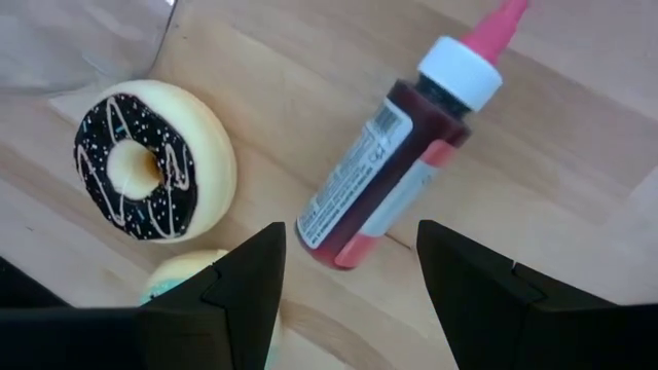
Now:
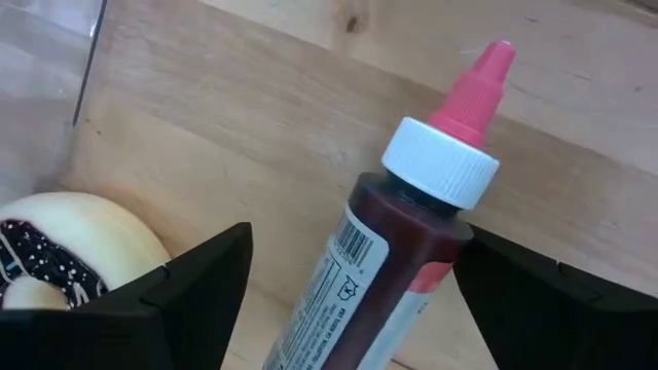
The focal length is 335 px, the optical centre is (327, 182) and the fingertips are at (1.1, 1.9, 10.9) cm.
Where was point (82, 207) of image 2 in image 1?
[173, 91]
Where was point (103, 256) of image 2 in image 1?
[188, 127]
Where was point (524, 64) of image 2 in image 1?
[537, 12]
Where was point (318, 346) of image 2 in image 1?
[346, 196]
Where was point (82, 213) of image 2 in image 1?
[173, 95]
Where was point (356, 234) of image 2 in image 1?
[390, 115]
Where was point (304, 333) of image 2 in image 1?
[337, 187]
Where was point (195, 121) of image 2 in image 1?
[265, 33]
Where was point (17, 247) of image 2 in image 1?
[126, 114]
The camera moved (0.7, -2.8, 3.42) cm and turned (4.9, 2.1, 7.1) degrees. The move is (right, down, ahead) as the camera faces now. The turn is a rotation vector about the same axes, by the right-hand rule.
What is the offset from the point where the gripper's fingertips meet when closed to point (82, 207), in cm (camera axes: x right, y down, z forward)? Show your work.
Match in image 1: (173, 91)
Lens distortion: small
With the camera's turn undone = (173, 91) rotated by (-4.9, -2.1, -7.1) degrees = (152, 140)
Shift in x = 152 - 82 = 70 px
Pixels from centre = 152 - 327 = -175 px
Depth = (focal length * move right - pixels from centre * move ahead) / shift = (335 * 0.7 - (-175) * 3.42) / 70 = (234.5 - (-598.5)) / 70 = 833 / 70 = 11.9 cm
Right of the camera = (x - centre x) * depth / focal length = (82 - 327) * 11.9 / 335 = -8.7 cm
Down from the camera = (y - centre y) * depth / focal length = (207 - 182) * 11.9 / 335 = 0.9 cm
From the fingertips = (right, down, depth) - fingertips = (-8.7, 0.9, 11.9) - (1.1, 1.9, 10.9) = (-9.8, -1.0, 1.0) cm
If I closed now, would that point be between the fingertips? no
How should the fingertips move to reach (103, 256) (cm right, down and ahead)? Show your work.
Match in image 1: (188, 127)
Lens distortion: small
With the camera's turn undone = (188, 127) rotated by (-4.9, -2.1, -7.1) degrees = (171, 174)
Shift in y = 174 - 256 = -82 px
Pixels from centre = 174 - 182 = -8 px
Depth = (focal length * move down - pixels from centre * move ahead) / shift = (335 * (-2.8) - (-8) * 3.42) / (-82) = (-938 - (-27.36)) / (-82) = -910.64 / (-82) = 11.1 cm
Right of the camera = (x - centre x) * depth / focal length = (103 - 327) * 11.1 / 335 = -7.4 cm
Down from the camera = (y - centre y) * depth / focal length = (256 - 182) * 11.1 / 335 = 2.5 cm
From the fingertips = (right, down, depth) - fingertips = (-7.4, 2.5, 11.1) - (1.1, 1.9, 10.9) = (-8.5, 0.6, 0.2) cm
If I closed now, would that point be between the fingertips? no
